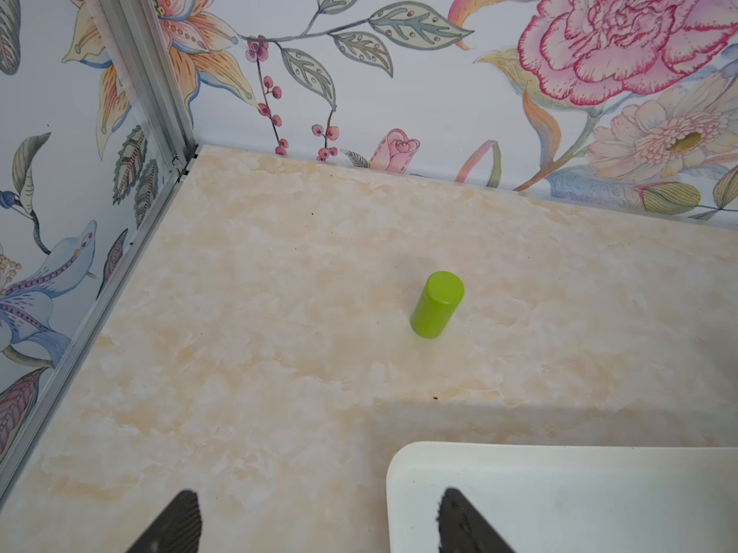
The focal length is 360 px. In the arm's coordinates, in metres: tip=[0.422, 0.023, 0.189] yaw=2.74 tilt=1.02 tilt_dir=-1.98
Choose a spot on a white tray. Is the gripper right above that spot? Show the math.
White tray: at (627, 525)
Where the gripper would land: (319, 530)
Offset right in the image ≈ 0.216 m
Offset up in the image ≈ 0.001 m
Image right, in the arm's axes = (cos(yaw), sin(yaw)) = (cos(2.74), sin(2.74)) = (-0.920, 0.391)
Image up, in the arm's axes = (-sin(yaw), cos(yaw)) = (-0.391, -0.920)
Move = offset right · image right + offset up · image up = 0.216 · (-0.920, 0.391) + 0.001 · (-0.391, -0.920) = (-0.199, 0.084) m
Goal = tip + move = (0.422, 0.023) + (-0.199, 0.084) = (0.223, 0.107) m
Length of the move = √((-0.199)² + 0.084²) = 0.216 m
Lined up (within 0.02 m)? 0.216 ≥ 0.02, so no
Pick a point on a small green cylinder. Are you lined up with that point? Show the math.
Small green cylinder: at (444, 287)
Where the gripper would land: (319, 530)
Offset right in the image ≈ 0.097 m
Offset up in the image ≈ 0.151 m
Image right, in the arm's axes = (cos(yaw), sin(yaw)) = (cos(2.74), sin(2.74)) = (-0.920, 0.391)
Image up, in the arm's axes = (-sin(yaw), cos(yaw)) = (-0.391, -0.920)
Move = offset right · image right + offset up · image up = 0.097 · (-0.920, 0.391) + 0.151 · (-0.391, -0.920) = (-0.148, -0.101) m
Goal = tip + move = (0.422, 0.023) + (-0.148, -0.101) = (0.274, -0.078) m
Length of the move = √((-0.148)² + (-0.101)²) = 0.179 m
Lined up (within 0.02 m)? 0.179 ≥ 0.02, so no
